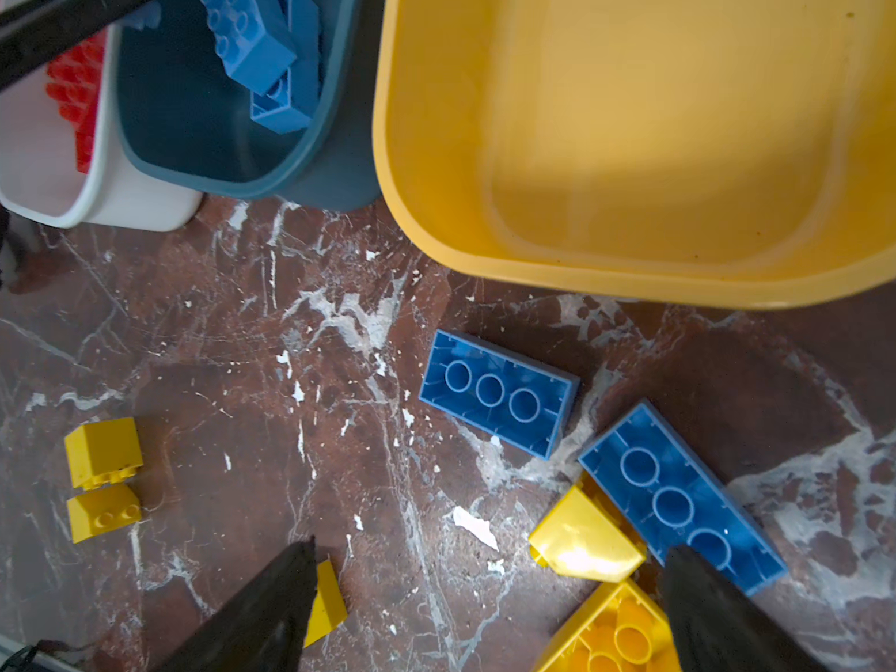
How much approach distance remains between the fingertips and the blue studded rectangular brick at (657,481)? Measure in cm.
Around 4.3 centimeters forward.
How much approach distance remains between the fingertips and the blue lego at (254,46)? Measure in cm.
Around 17.1 centimeters forward.
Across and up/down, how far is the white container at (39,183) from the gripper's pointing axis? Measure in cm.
Go 32.6 centimeters left and 5.5 centimeters up.
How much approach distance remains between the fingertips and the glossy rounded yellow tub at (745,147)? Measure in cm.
Around 9.5 centimeters forward.
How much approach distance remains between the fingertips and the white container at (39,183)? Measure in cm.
Around 24.8 centimeters forward.
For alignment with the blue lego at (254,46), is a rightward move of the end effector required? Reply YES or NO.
NO.
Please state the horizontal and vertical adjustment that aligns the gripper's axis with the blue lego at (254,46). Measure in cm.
It's 11.0 centimeters left and 12.2 centimeters up.
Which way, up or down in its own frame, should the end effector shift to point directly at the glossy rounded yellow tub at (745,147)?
Move the gripper up.
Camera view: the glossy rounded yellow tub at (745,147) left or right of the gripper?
From what I can see, right.
